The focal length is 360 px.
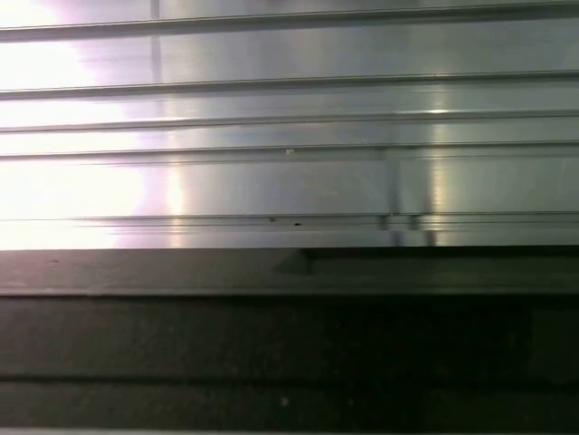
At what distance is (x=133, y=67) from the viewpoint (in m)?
0.229

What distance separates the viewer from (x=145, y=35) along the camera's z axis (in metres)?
0.224

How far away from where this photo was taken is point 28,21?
22.3 centimetres

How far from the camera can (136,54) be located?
226mm

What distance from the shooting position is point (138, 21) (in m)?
0.216

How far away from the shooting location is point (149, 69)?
22.8 cm

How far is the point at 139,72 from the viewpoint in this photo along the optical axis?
0.230 meters

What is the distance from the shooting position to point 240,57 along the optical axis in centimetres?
22.6
